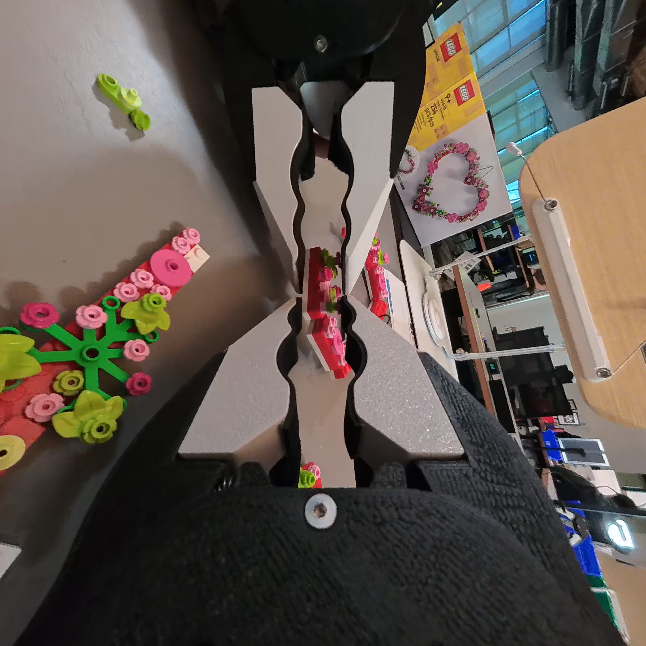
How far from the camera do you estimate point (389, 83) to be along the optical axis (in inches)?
4.93

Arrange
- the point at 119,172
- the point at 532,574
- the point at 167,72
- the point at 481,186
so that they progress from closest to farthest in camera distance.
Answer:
the point at 532,574
the point at 119,172
the point at 167,72
the point at 481,186

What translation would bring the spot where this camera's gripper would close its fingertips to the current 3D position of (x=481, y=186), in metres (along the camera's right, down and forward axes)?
(0.239, -0.190, 0.253)

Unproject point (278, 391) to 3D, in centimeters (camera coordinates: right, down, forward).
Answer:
(-1.3, 2.0, 8.0)

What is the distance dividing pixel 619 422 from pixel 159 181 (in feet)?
1.58

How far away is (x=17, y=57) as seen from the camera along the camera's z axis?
97mm

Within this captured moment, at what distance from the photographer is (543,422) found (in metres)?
2.98

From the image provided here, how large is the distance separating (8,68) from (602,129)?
47.0cm

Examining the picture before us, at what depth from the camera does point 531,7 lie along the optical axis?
460.4 centimetres

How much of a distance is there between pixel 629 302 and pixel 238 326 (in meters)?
0.41

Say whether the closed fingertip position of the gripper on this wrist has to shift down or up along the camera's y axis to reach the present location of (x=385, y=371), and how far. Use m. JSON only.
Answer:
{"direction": "down", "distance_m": 0.029}

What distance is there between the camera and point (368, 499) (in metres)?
0.05

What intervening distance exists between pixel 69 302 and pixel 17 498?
0.06 m

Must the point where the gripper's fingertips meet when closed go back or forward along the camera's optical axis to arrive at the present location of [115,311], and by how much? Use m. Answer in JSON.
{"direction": "back", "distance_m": 0.061}

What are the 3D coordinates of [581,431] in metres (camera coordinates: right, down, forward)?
(4.475, 1.876, 4.685)

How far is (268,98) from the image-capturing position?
0.428 ft

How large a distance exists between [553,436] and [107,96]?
4106mm

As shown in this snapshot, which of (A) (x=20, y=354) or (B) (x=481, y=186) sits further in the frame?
(B) (x=481, y=186)

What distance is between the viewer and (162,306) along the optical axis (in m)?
0.10

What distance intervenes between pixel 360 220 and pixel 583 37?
7.01 m

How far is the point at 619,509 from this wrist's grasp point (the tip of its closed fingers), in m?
1.69

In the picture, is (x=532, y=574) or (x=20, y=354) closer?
(x=532, y=574)

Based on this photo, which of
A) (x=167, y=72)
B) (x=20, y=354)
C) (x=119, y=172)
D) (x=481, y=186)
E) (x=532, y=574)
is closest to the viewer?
(x=532, y=574)

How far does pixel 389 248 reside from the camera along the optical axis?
1.168ft

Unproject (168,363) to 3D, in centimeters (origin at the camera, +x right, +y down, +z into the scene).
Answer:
(-6.4, 1.7, 11.1)

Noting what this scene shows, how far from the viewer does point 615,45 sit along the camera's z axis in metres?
3.80
